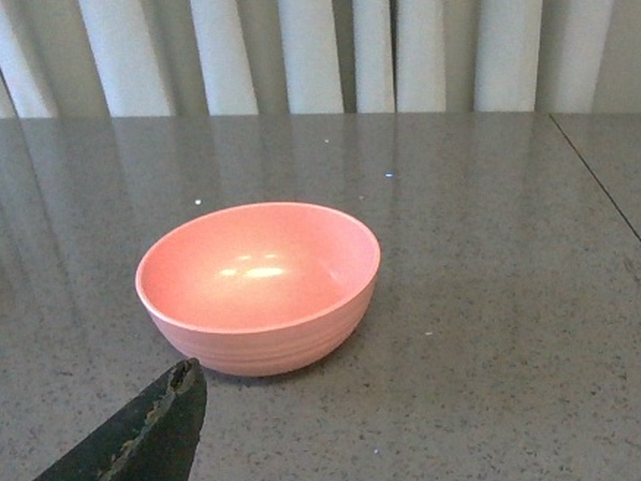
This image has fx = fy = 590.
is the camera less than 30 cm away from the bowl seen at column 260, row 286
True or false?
false
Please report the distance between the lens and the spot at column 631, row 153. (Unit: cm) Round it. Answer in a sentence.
The camera is separated from the spot at column 631, row 153 by 58 cm.
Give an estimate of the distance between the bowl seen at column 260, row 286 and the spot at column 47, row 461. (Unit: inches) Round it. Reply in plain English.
Straight-line distance, the bowl seen at column 260, row 286 to the spot at column 47, row 461: 6 in.
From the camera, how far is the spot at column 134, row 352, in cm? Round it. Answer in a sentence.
Seen from the camera, the spot at column 134, row 352 lies at a depth of 36 cm.
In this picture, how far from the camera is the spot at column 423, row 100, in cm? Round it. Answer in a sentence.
In this image, the depth of the spot at column 423, row 100 is roughly 71 cm.
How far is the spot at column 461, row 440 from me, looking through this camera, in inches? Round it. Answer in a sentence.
The spot at column 461, row 440 is at a depth of 11 in.
